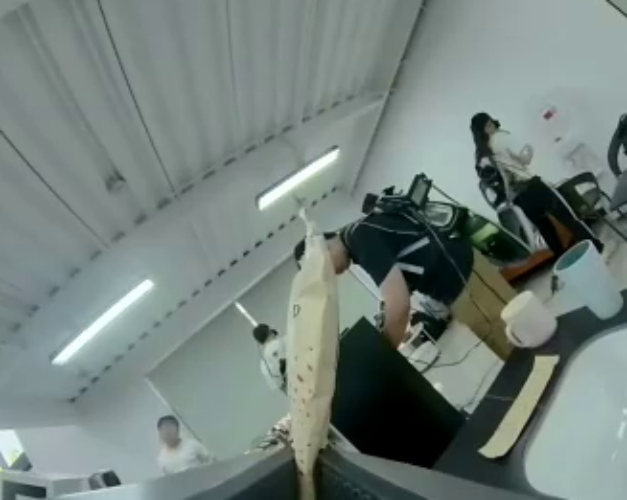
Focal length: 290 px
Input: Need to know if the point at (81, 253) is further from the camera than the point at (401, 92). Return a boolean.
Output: False
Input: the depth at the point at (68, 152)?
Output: The point at (68, 152) is at a depth of 4.8 feet.
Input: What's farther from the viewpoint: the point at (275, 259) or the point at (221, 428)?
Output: Comparing how far the point at (275, 259) and the point at (221, 428) are from the camera, the farther is the point at (275, 259).
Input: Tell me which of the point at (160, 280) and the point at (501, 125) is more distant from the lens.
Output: Of the pair the point at (160, 280) and the point at (501, 125), the one farther out is the point at (160, 280).
